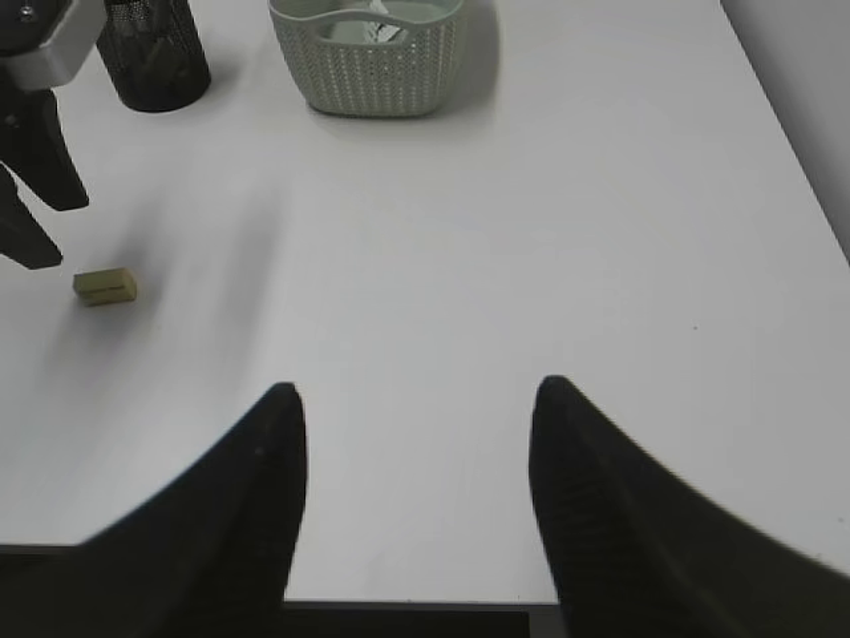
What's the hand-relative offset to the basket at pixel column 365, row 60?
3.3 centimetres to the left, 3.1 centimetres up, 40.4 centimetres forward
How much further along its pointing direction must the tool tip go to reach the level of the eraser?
27.7 centimetres
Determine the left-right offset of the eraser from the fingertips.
19.0 centimetres to the left
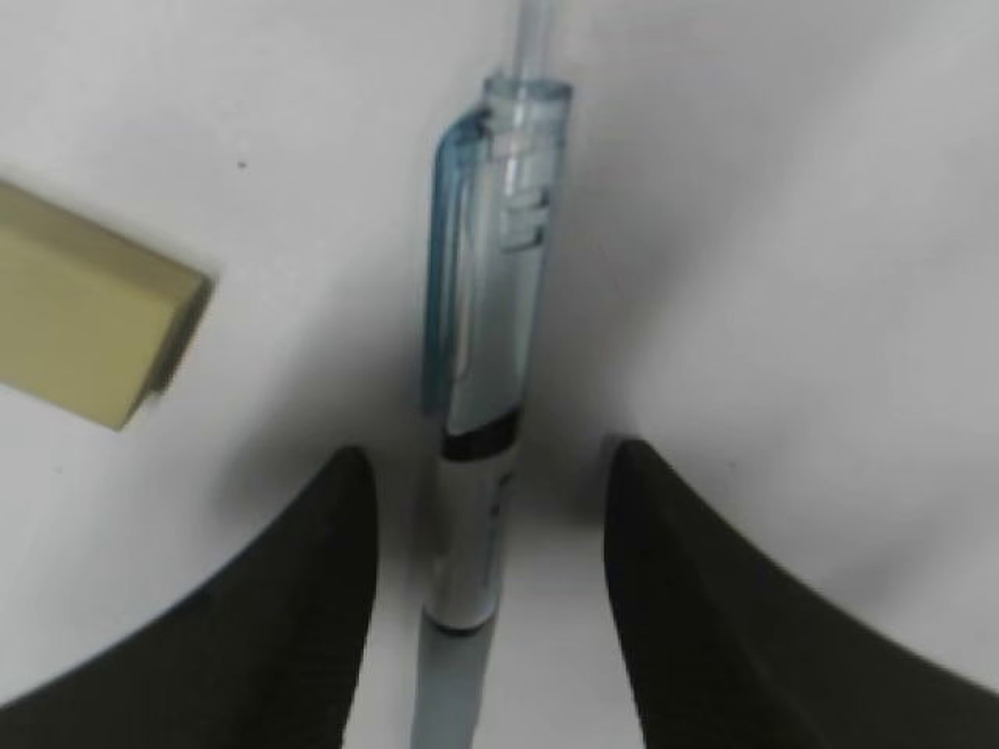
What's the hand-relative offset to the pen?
0.1 centimetres to the left, 3.0 centimetres up, 1.4 centimetres back
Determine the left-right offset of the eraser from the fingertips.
4.8 centimetres to the left
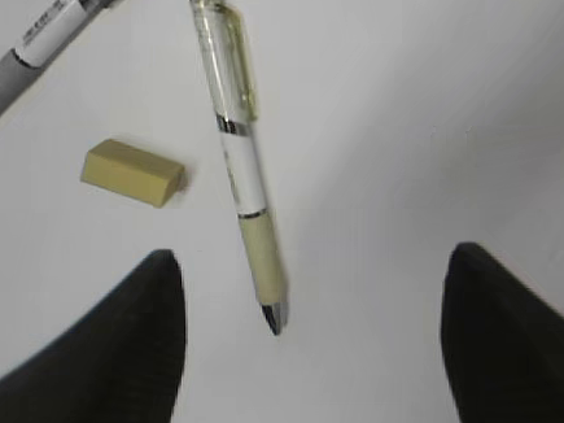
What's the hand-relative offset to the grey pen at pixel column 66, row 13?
8.6 centimetres to the left, 2.7 centimetres up, 13.4 centimetres forward
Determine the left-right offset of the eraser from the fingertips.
6.4 centimetres to the left
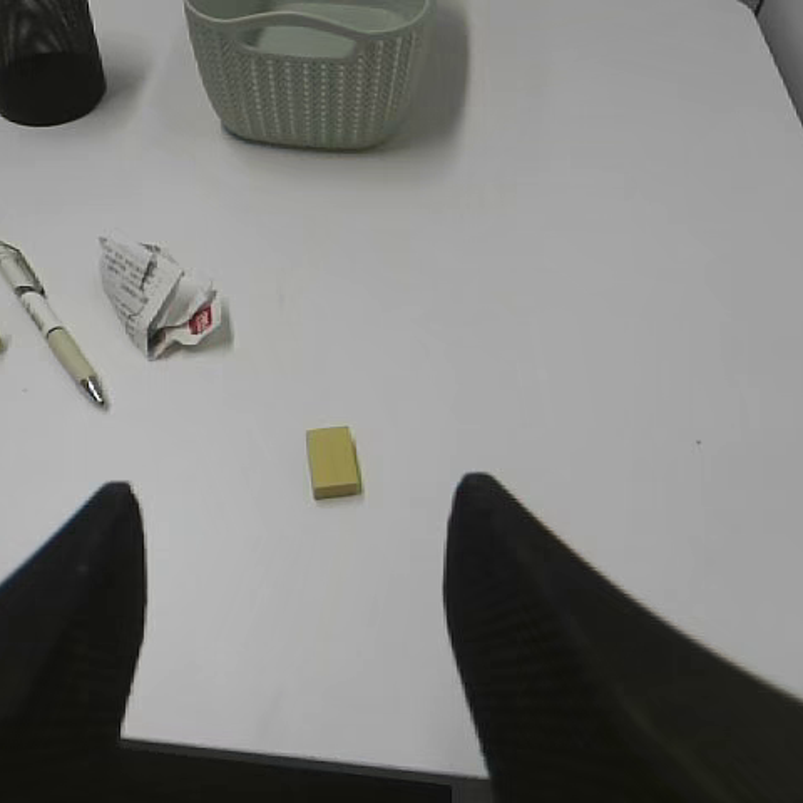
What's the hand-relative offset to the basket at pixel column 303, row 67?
1.1 centimetres to the right, 3.5 centimetres up, 40.4 centimetres forward
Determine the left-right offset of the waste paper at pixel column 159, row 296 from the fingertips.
6.5 centimetres to the left
